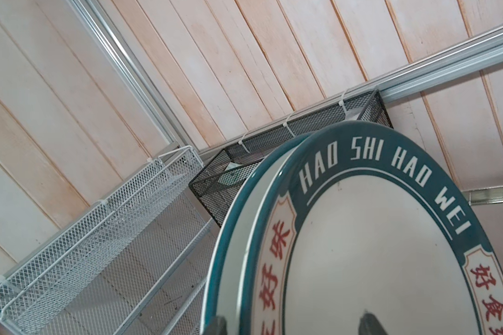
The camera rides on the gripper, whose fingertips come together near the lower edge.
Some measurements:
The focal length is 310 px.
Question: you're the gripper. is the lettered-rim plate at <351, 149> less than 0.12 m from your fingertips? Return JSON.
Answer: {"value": true}

